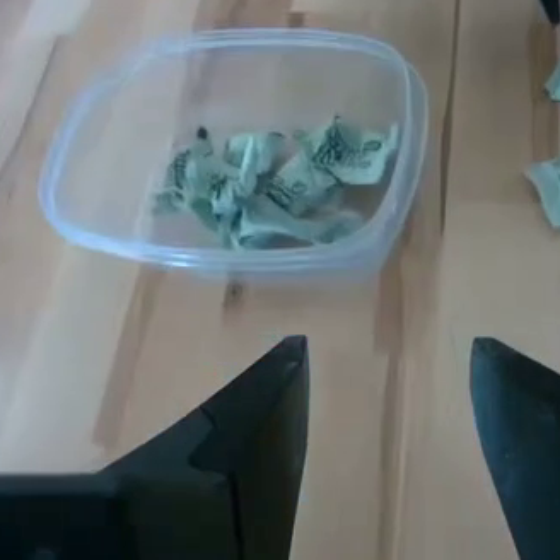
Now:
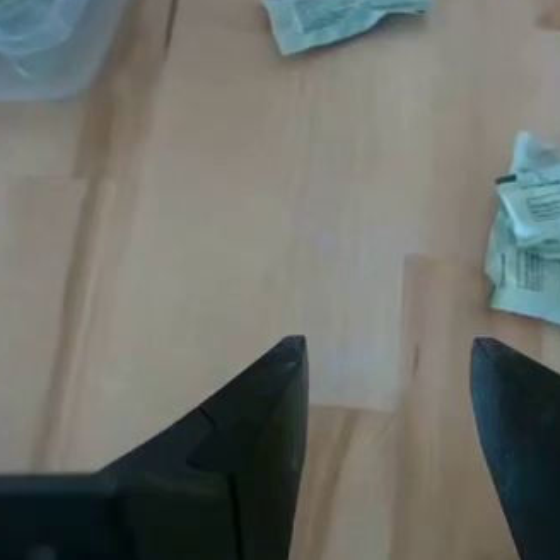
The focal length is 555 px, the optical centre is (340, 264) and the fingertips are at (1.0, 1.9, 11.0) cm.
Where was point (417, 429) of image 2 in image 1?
out of view
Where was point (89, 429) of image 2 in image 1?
out of view
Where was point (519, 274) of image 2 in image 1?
out of view
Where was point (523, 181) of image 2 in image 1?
out of view
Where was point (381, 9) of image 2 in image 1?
out of view
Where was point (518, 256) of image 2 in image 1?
out of view
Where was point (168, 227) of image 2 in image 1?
[465, 402]
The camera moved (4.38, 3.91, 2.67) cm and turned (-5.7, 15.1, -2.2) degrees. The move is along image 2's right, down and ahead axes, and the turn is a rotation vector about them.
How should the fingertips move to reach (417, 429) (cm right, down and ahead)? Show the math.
Same point in image 1: out of view, so can't triangulate
Depth by eye ≈ 15.6 cm
Right of the camera = (x − centre x) × depth / focal length = (417 − 340) × 15.6 / 555 = 2.2 cm
Down from the camera = (y − centre y) × depth / focal length = (429 − 264) × 15.6 / 555 = 4.6 cm
Offset = (right, down, depth) − fingertips = (2.2, 4.6, 15.6) − (1.0, 1.9, 11.0) = (1.2, 2.7, 4.6) cm
If I closed now, would that point be between the fingertips? no
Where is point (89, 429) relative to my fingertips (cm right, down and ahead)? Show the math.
Same point in image 1: out of view, so can't triangulate
Depth by eye ≈ 15.3 cm
Right of the camera = (x − centre x) × depth / focal length = (89 − 340) × 15.3 / 555 = -6.9 cm
Down from the camera = (y − centre y) × depth / focal length = (429 − 264) × 15.3 / 555 = 4.5 cm
Offset = (right, down, depth) − fingertips = (-6.9, 4.5, 15.3) − (1.0, 1.9, 11.0) = (-7.9, 2.6, 4.3) cm
If I closed now, would that point be between the fingertips? no
